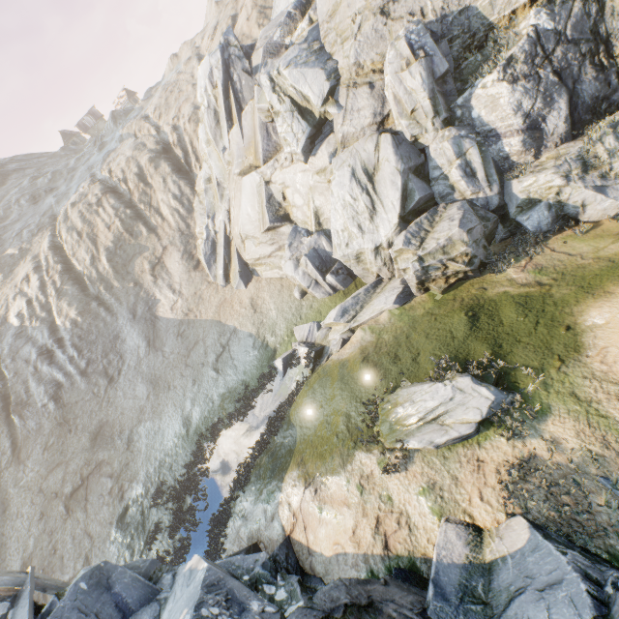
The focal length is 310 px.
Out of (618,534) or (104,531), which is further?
(104,531)

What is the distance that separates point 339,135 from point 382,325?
1013 cm

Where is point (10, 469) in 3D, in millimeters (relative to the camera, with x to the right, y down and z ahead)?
(-22789, 12186, 23562)

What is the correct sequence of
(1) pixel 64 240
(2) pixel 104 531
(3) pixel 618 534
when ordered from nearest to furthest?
(3) pixel 618 534 → (2) pixel 104 531 → (1) pixel 64 240

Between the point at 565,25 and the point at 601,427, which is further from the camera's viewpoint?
the point at 565,25

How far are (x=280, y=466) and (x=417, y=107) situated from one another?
16273 mm

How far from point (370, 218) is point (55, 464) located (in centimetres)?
2755

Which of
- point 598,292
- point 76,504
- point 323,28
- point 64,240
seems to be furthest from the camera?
point 64,240

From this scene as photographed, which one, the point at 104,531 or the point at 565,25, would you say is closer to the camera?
the point at 565,25

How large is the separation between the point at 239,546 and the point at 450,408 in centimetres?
1047

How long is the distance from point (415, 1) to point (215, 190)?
18.8 m

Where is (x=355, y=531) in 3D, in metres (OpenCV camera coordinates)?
(1.34, 6.47, 9.02)

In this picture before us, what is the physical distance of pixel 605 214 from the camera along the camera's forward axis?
1009 centimetres

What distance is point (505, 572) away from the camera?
573 centimetres

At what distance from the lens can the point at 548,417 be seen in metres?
7.73

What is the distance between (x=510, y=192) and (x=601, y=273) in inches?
184

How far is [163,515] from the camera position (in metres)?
17.0

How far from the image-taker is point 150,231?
3117cm

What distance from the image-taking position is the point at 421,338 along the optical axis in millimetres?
11883

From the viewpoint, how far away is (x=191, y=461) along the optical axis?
1764 centimetres

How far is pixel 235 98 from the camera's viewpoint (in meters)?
21.4

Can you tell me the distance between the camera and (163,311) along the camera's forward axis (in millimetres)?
26891

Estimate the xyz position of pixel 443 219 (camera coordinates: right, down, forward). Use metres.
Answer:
(5.33, -3.60, 12.32)
